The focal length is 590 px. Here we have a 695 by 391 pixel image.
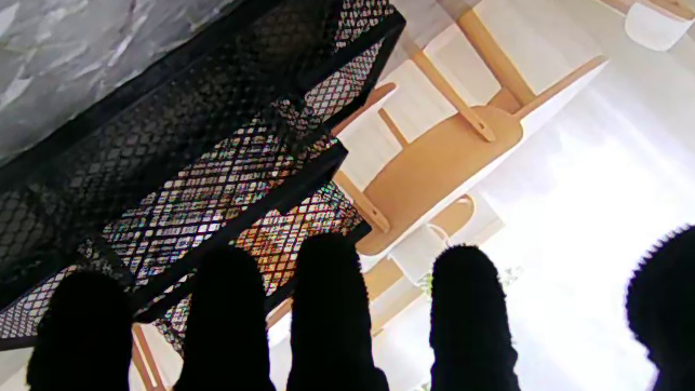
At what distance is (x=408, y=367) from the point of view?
1.596ft

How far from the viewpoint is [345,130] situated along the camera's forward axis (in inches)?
21.21

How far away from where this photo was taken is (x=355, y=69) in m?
0.266

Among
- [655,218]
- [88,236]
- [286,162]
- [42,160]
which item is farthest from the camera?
[655,218]

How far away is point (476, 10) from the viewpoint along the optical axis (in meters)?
0.540

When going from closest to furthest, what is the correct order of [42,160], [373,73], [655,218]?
[42,160], [373,73], [655,218]

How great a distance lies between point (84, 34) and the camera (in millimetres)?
174

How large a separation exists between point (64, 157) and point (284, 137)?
0.084 m

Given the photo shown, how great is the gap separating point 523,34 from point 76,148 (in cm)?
42.5

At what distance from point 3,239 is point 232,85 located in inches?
3.92

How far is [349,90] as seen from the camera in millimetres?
296

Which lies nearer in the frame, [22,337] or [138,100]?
[138,100]

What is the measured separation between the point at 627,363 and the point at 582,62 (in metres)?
0.255

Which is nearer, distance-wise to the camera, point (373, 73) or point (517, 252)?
point (373, 73)

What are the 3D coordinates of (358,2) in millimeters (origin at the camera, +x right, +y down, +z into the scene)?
(4, -76, 237)

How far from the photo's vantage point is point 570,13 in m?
0.527

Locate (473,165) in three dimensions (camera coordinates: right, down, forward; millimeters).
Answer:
(108, -25, 504)

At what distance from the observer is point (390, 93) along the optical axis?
21.12 inches

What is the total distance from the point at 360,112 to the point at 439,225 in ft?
0.402

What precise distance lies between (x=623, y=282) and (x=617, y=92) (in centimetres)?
16.2

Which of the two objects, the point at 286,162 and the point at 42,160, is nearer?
the point at 42,160

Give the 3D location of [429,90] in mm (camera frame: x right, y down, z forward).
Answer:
(73, -93, 530)

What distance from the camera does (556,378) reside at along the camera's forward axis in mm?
452
